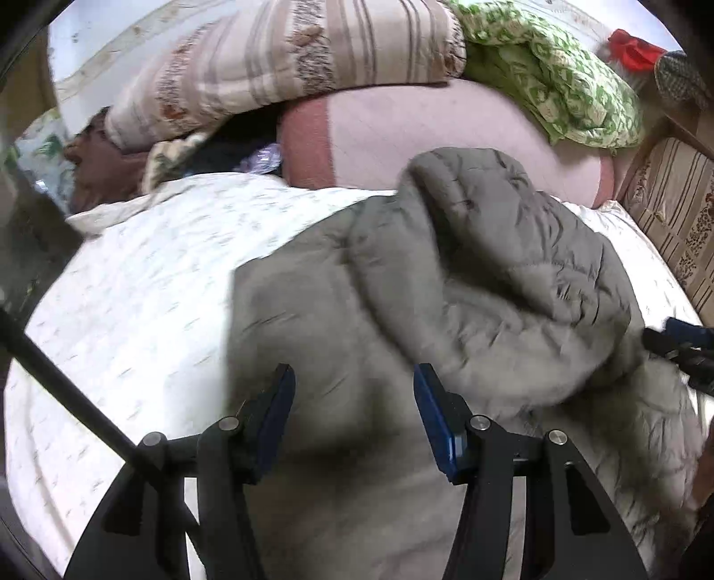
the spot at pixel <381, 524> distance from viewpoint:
5.2 inches
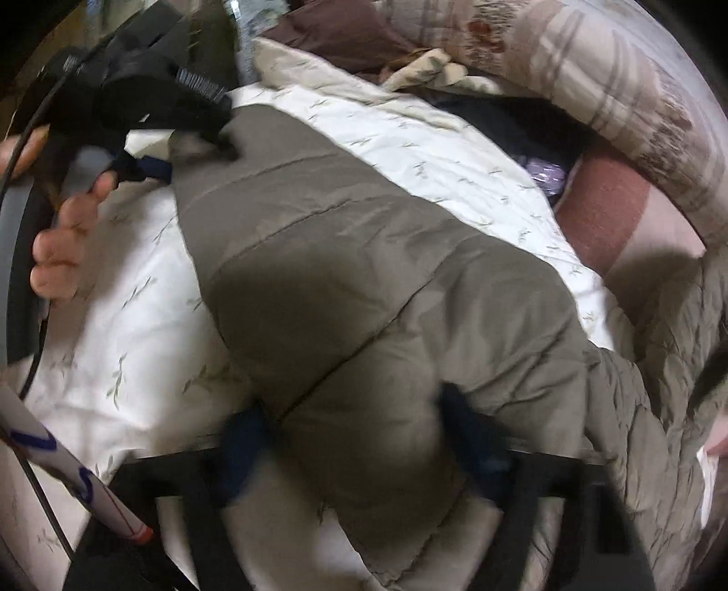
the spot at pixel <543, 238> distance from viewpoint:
9.8 inches
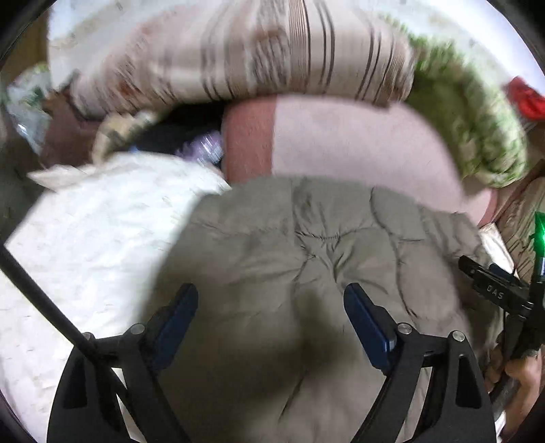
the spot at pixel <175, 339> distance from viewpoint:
2.9 inches
